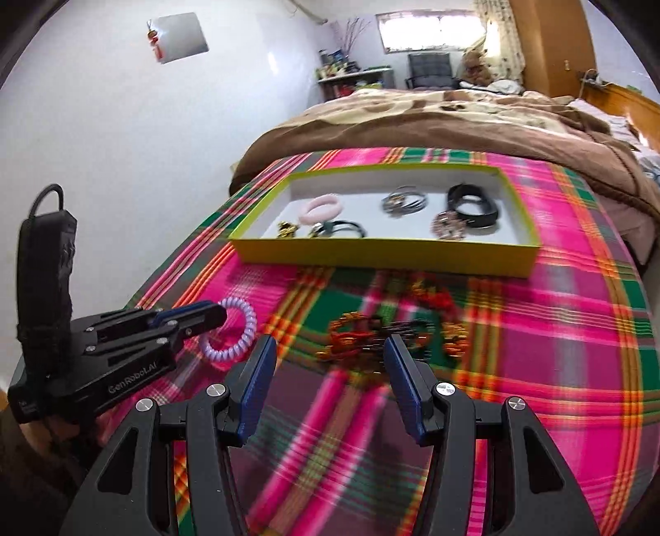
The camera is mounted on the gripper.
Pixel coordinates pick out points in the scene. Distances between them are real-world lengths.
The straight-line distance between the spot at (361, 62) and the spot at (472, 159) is two hundred eighty-three centimetres.
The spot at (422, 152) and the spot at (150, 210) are one hundred thirty-eight centimetres apart.
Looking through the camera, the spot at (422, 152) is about thirty-six centimetres away.
